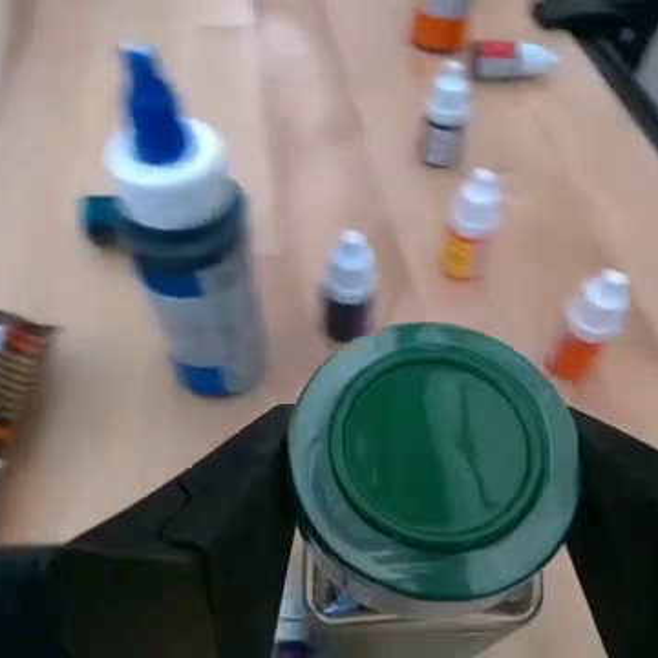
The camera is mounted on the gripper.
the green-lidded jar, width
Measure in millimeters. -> Best guess: 43 mm.
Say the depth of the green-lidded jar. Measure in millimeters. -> Approximately 87 mm.
